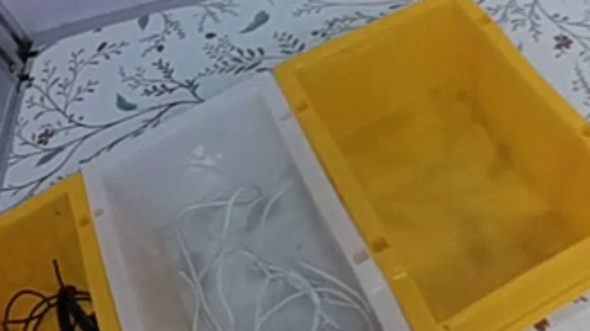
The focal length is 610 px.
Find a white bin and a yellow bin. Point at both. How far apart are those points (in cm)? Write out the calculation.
White bin: pixel (219, 205), depth ≈ 36.7 cm
Yellow bin: pixel (480, 191), depth ≈ 35.2 cm
Offset in the image plane ≈ 15.8 cm
Depth offset = 36.7 − 35.2 = 1.5 cm
Straight-line distance = √(offset in the image plane² + depth offset²) = √(15.8² + 1.5²) = 15.9 cm
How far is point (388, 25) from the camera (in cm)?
33.4
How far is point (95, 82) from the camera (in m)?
0.459
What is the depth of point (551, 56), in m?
0.401
